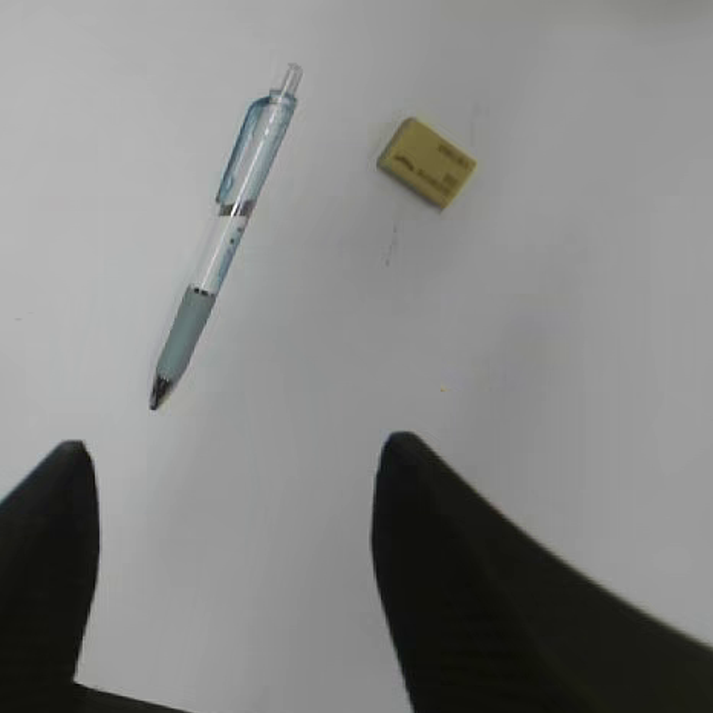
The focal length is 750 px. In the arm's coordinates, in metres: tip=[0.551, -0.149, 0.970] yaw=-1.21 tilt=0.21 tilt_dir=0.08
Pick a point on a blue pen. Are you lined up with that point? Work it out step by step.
Blue pen: pixel (270, 113)
Where the gripper would land: (204, 300)
Offset right in the image ≈ 0.026 m
Offset up in the image ≈ 0.071 m
Image right, in the arm's axes = (cos(yaw), sin(yaw)) = (cos(-1.21), sin(-1.21)) = (0.353, -0.936)
Image up, in the arm's axes = (-sin(yaw), cos(yaw)) = (0.936, 0.353)
Move = offset right * image right + offset up * image up = 0.026 * (0.353, -0.936) + 0.071 * (0.936, 0.353) = (0.076, 0.001) m
New position = tip + move = (0.551, -0.149) + (0.076, 0.001) = (0.627, -0.148) m
Length of the move = sqrt(0.076^2 + 0.001^2) = 0.076 m
Lined up (within 0.02 m)? 0.076 >= 0.02, so no
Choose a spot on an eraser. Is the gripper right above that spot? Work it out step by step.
Eraser: pixel (430, 164)
Where the gripper would land: (204, 300)
Offset right in the image ≈ 0.088 m
Offset up in the image ≈ 0.053 m
Image right, in the arm's axes = (cos(yaw), sin(yaw)) = (cos(-1.21), sin(-1.21)) = (0.353, -0.936)
Image up, in the arm's axes = (-sin(yaw), cos(yaw)) = (0.936, 0.353)
Move = offset right * image right + offset up * image up = 0.088 * (0.353, -0.936) + 0.053 * (0.936, 0.353) = (0.081, -0.064) m
New position = tip + move = (0.551, -0.149) + (0.081, -0.064) = (0.632, -0.213) m
Length of the move = sqrt(0.081^2 + (-0.064)^2) = 0.103 m
Lined up (within 0.02 m)? 0.103 >= 0.02, so no
